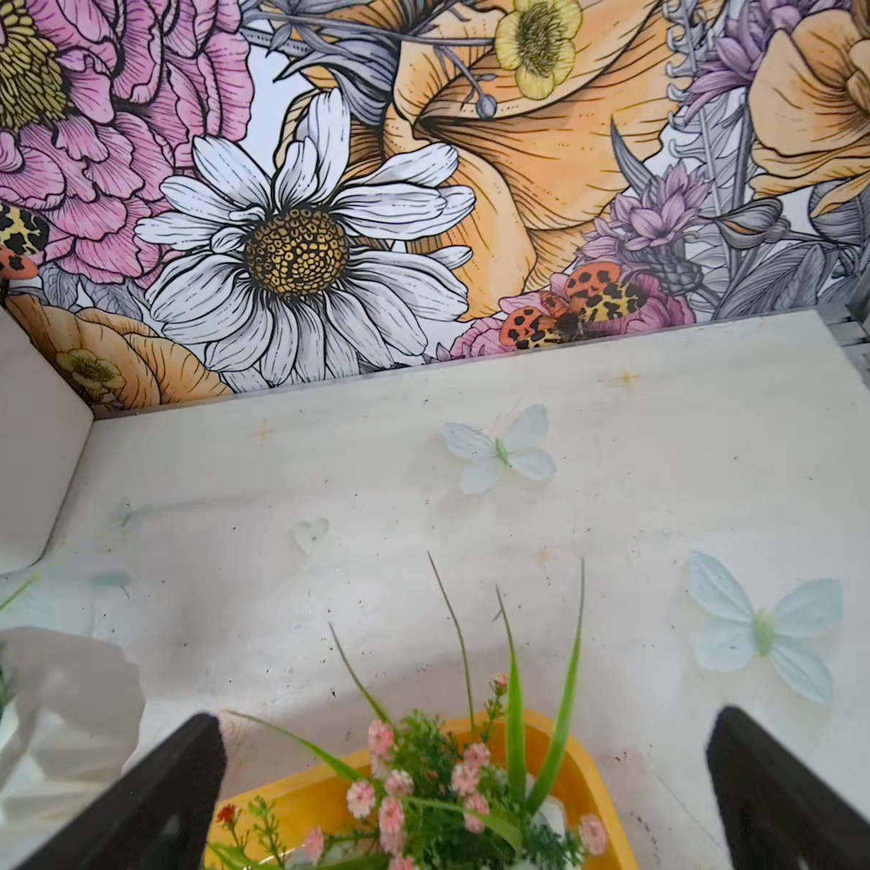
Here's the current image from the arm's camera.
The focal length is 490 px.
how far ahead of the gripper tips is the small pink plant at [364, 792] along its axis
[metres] 0.043 m
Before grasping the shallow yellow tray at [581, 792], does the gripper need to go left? Nope
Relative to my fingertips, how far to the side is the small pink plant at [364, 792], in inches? Left 1.4 in
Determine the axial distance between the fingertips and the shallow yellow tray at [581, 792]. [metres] 0.091 m
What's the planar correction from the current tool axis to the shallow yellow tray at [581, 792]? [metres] Right 0.061 m, down 0.170 m
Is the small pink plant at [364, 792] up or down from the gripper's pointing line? Down
